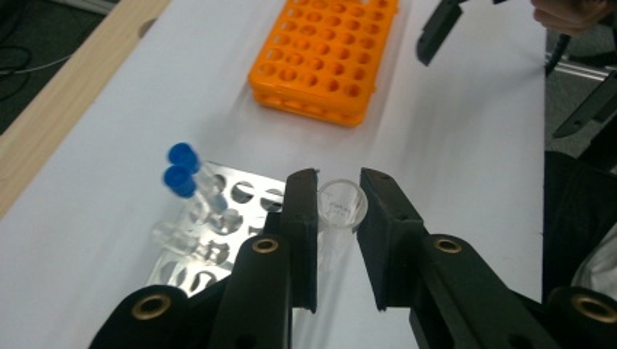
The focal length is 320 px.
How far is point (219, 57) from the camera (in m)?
0.40
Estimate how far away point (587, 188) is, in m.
0.41
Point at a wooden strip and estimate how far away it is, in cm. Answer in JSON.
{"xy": [31, 140], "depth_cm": 37.4}
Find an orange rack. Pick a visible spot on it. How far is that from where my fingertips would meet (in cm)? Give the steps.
Where the fingertips would meet: pixel (335, 195), depth ≈ 11.4 cm
Orange rack: pixel (316, 67), depth ≈ 33.1 cm
Ahead = object depth - fingertip depth = 33.1 - 11.4 = 21.7 cm
Right of the fingertips ≈ -0.1 cm
Down from the fingertips ≈ -12.0 cm
Distance = sqrt(ahead^2 + right^2 + down^2) = sqrt(21.7^2 + (-0.1)^2 + (-12.0)^2) = 24.8 cm
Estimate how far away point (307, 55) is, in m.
0.33
